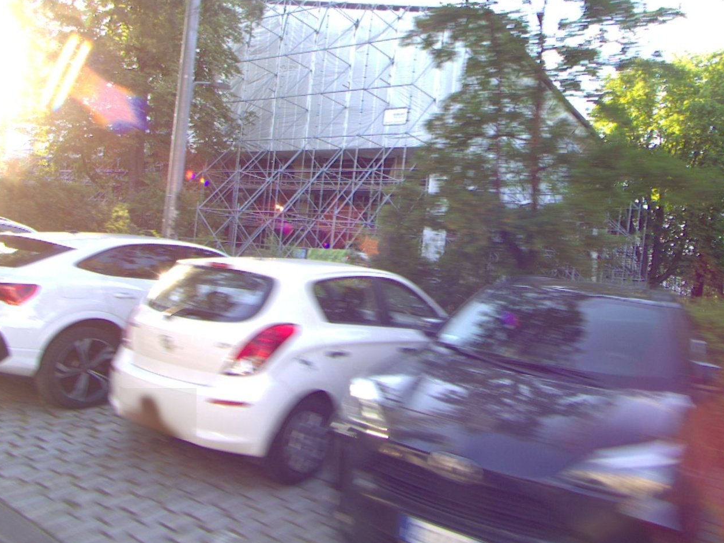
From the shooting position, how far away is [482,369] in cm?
308

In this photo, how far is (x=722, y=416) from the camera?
4714 mm

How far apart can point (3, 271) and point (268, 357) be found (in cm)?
279

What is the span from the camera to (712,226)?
36633mm

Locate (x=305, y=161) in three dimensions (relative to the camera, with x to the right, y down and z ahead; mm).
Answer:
(-3126, -5995, 32970)

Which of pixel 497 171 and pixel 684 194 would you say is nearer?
pixel 684 194

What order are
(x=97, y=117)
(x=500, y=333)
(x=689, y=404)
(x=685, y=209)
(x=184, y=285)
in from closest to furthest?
(x=689, y=404) < (x=500, y=333) < (x=184, y=285) < (x=685, y=209) < (x=97, y=117)

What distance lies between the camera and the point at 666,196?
7.03m

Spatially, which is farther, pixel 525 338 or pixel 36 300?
pixel 36 300

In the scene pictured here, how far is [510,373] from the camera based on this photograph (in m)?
3.00

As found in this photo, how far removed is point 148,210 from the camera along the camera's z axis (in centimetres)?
2588

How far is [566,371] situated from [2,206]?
1484cm

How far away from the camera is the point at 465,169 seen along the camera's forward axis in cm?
759

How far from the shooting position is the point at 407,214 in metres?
9.05

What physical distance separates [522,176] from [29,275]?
21.4 feet

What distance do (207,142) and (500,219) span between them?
84.5ft

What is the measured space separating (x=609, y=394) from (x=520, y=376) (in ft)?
1.55

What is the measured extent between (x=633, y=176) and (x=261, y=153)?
28176mm

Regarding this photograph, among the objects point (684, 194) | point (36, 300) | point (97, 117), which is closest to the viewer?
point (36, 300)

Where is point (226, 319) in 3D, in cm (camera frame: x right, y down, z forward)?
(-95, 33, 411)

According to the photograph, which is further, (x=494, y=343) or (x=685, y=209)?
(x=685, y=209)

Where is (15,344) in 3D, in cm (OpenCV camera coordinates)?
(-282, 58, 490)

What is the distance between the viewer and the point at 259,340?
3.77 m
